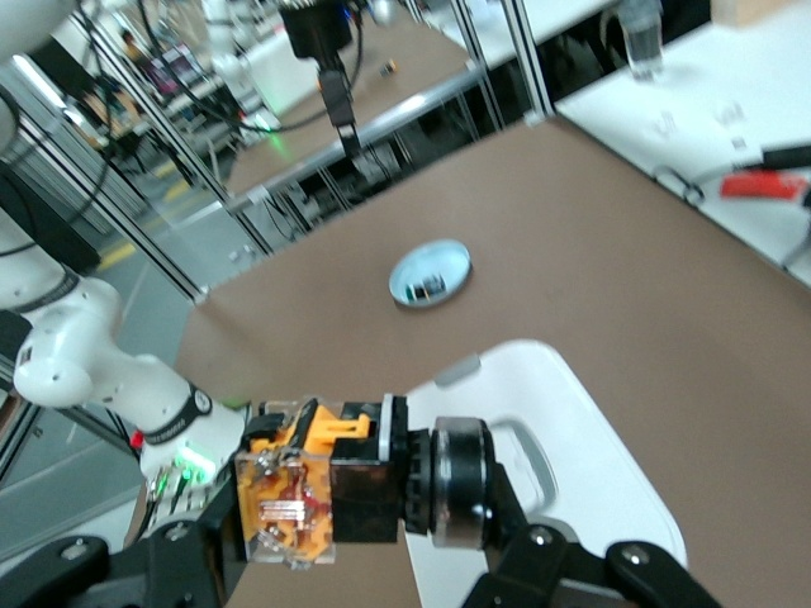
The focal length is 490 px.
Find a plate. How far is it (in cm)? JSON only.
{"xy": [432, 272], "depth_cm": 105.2}
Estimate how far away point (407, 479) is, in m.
0.133
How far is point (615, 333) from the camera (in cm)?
76.1
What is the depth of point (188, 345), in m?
1.313
